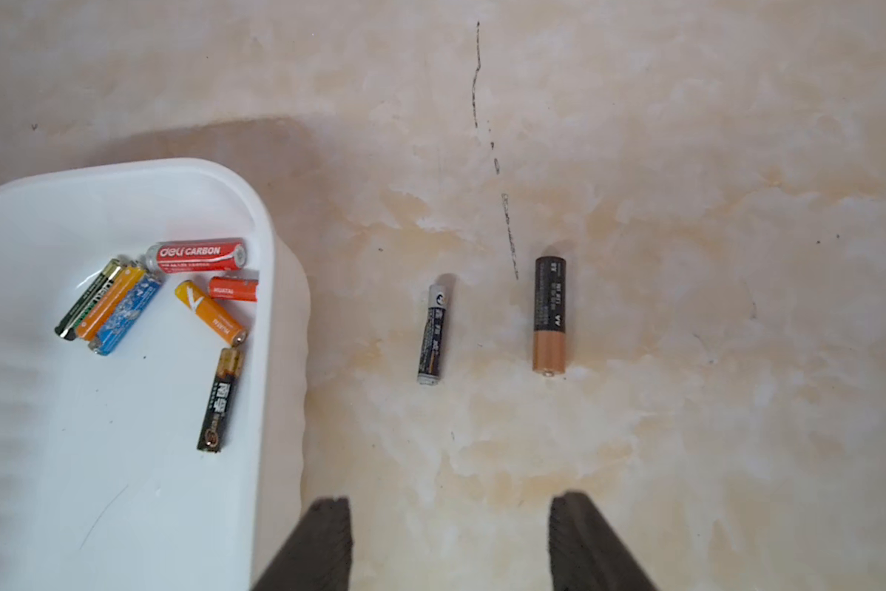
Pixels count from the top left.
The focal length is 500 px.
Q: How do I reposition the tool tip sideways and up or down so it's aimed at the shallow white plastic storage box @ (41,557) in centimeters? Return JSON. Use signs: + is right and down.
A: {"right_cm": -18.4, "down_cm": 12.9}
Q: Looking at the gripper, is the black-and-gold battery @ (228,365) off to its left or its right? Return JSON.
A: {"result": "left"}
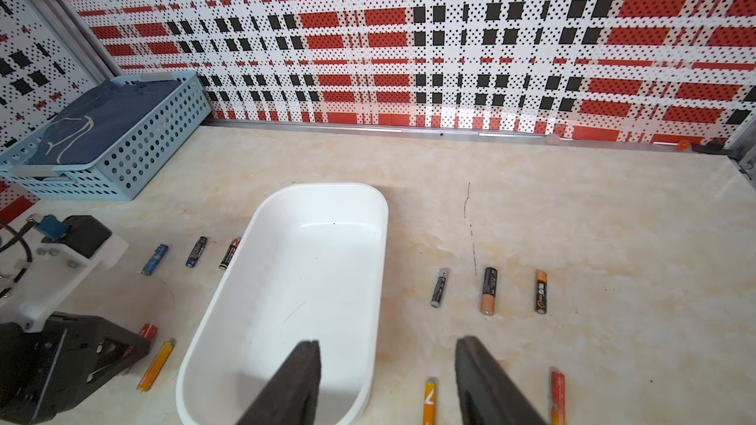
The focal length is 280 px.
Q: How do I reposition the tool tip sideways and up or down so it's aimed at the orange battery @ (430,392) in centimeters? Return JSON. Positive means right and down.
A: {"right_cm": 4.2, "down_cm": 17.7}
